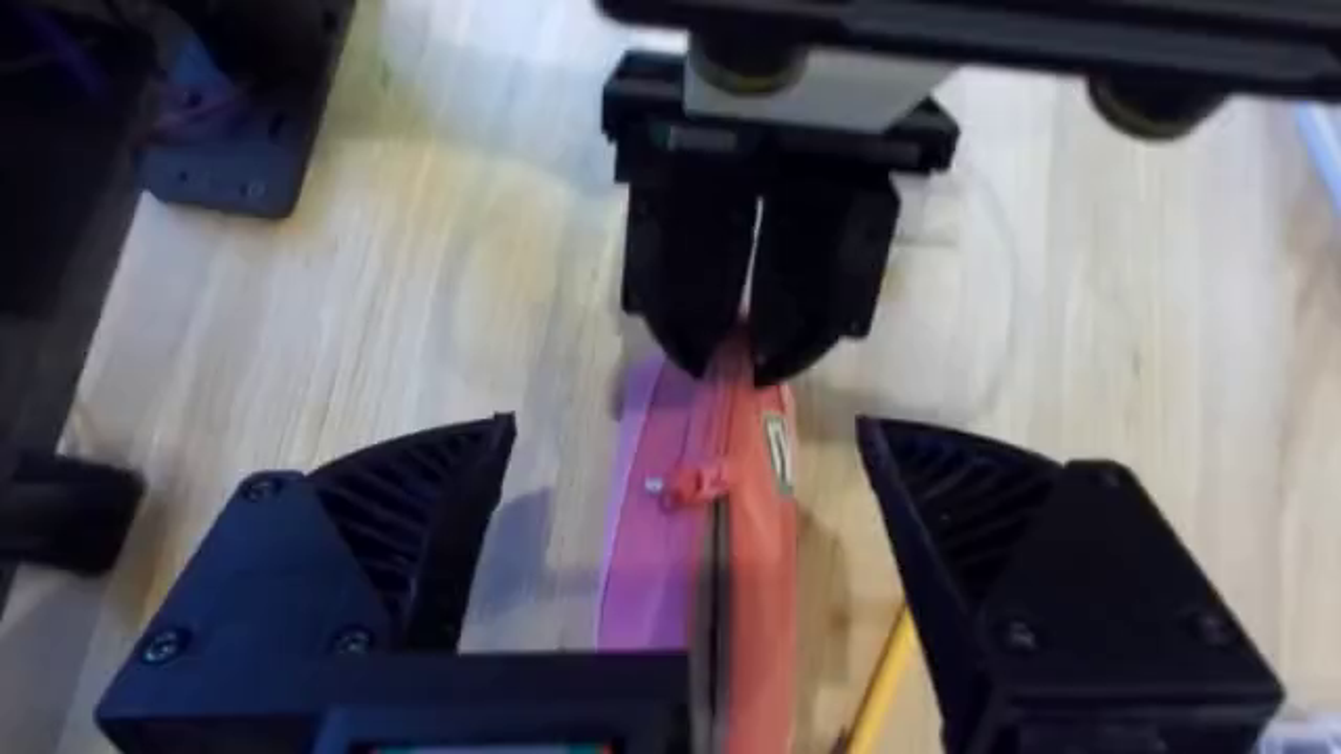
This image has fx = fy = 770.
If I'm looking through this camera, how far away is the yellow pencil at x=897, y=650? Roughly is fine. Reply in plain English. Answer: Approximately 36 centimetres.
